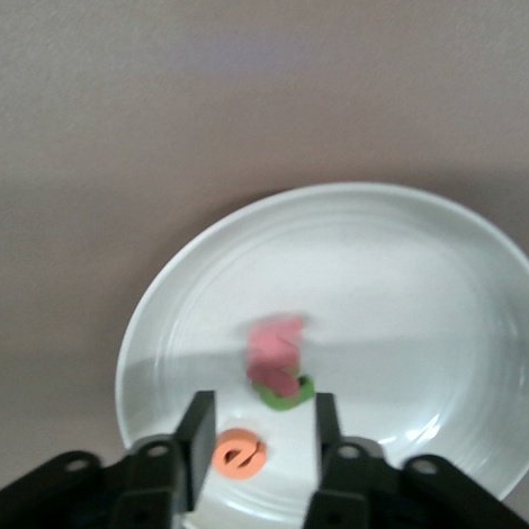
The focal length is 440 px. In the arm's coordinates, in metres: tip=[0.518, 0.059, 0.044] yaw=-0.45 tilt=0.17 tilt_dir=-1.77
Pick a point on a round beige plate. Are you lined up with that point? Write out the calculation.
Round beige plate: pixel (439, 315)
Going straight down, the gripper lands at: (267, 360)
Gap right in the picture ≈ 0.081 m
Gap up in the picture ≈ 0.021 m
Picture right, in the arm's axes = (cos(yaw), sin(yaw)) = (cos(-0.45), sin(-0.45)) = (0.900, -0.435)
Picture up, in the arm's axes = (-sin(yaw), cos(yaw)) = (0.435, 0.900)
Move = gap right · picture right + gap up · picture up = 0.081 · (0.900, -0.435) + 0.021 · (0.435, 0.900) = (0.082, -0.016) m
Goal = tip + move = (0.518, 0.059) + (0.082, -0.016) = (0.600, 0.043) m
Distance to move = √(0.082² + (-0.016)²) = 0.084 m
Lined up (within 0.02 m)? 0.084 ≥ 0.02, so no
